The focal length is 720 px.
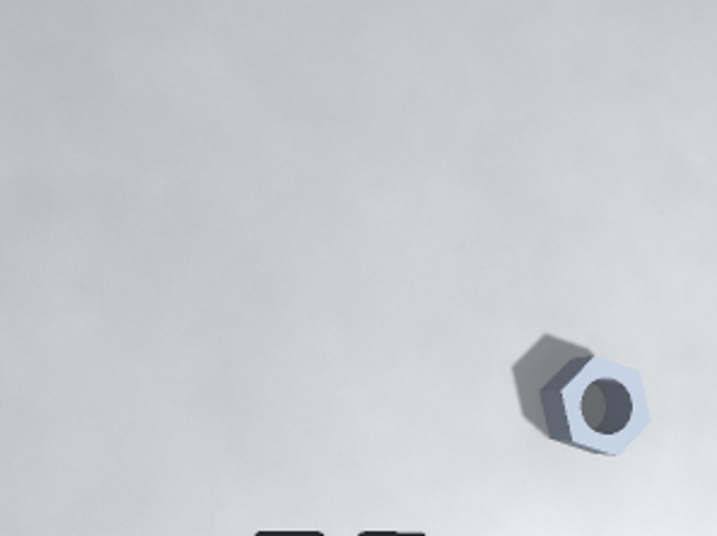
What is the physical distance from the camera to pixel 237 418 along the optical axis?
0.643ft

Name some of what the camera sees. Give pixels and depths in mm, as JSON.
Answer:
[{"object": "nut", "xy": [616, 414], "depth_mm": 216}]

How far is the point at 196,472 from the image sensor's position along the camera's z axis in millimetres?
191

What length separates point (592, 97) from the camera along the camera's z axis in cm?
24.0

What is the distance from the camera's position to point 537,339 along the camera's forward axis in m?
0.221
